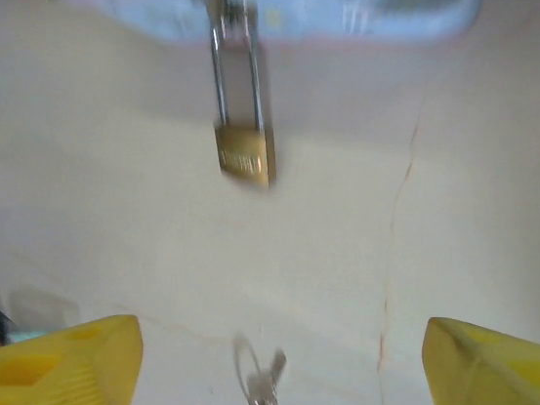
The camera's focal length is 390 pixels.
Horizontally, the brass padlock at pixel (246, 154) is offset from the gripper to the left.
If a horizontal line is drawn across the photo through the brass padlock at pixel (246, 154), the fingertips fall below it.
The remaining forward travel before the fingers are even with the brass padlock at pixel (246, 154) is 3.9 in.
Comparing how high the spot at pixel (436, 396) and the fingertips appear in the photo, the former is lower.
